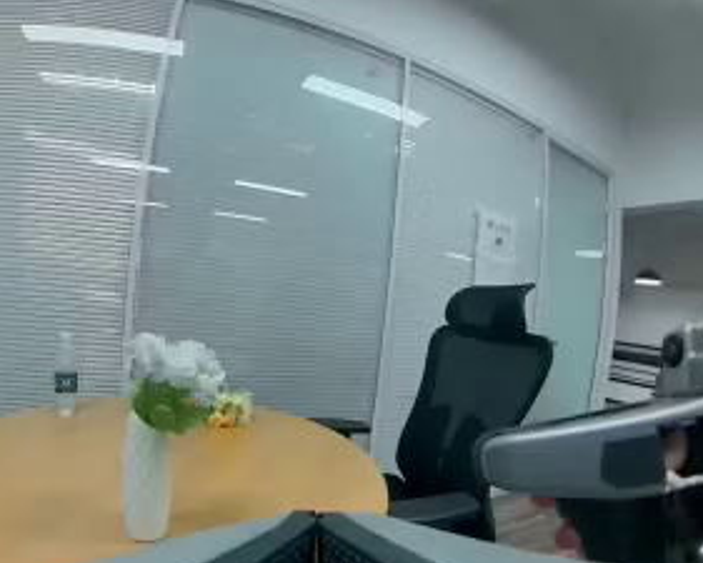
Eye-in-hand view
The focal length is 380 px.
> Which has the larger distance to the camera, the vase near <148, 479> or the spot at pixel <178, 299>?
spot at pixel <178, 299>
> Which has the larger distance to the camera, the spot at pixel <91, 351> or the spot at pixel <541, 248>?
spot at pixel <541, 248>
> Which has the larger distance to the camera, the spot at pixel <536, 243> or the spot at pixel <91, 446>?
spot at pixel <536, 243>
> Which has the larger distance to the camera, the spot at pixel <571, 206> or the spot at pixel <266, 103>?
spot at pixel <571, 206>
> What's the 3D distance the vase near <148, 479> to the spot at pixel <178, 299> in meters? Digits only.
1.0
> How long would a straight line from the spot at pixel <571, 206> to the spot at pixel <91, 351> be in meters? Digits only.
3.0
